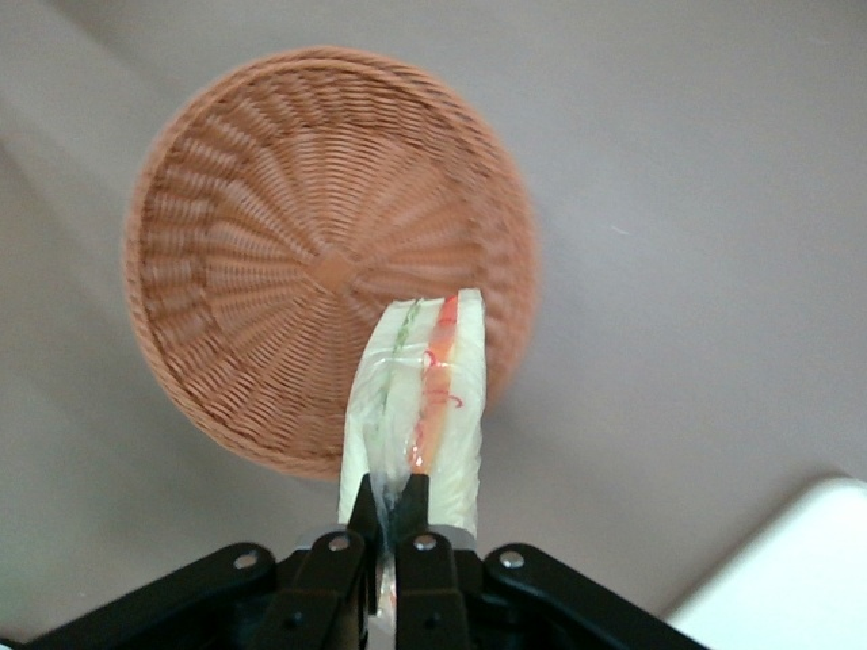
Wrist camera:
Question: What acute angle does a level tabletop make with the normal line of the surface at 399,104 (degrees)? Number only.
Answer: 29

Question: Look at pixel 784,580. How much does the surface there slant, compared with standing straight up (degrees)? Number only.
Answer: 90

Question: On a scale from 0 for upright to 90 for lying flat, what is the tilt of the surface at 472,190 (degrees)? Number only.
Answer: 31

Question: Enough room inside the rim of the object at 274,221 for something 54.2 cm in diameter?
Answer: no

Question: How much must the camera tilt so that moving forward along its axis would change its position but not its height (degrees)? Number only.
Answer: 81

